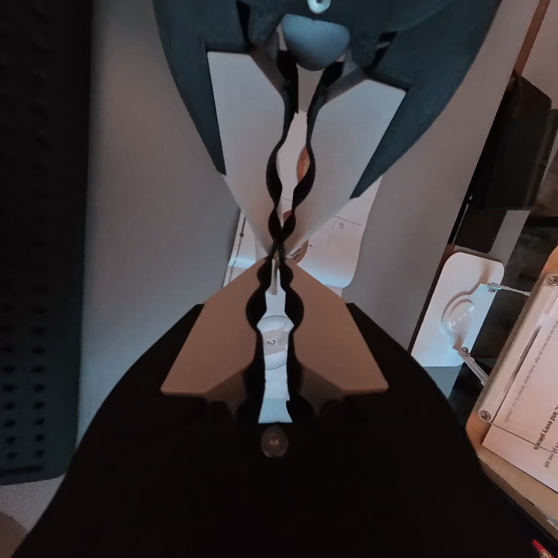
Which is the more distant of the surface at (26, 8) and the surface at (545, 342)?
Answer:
surface at (545, 342)
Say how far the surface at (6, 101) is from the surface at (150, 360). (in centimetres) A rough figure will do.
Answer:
26
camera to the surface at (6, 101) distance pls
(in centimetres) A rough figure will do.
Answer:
18
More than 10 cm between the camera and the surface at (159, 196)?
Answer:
yep
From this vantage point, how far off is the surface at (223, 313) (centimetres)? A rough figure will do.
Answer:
9
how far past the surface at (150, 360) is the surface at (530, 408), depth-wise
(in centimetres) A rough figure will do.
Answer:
22
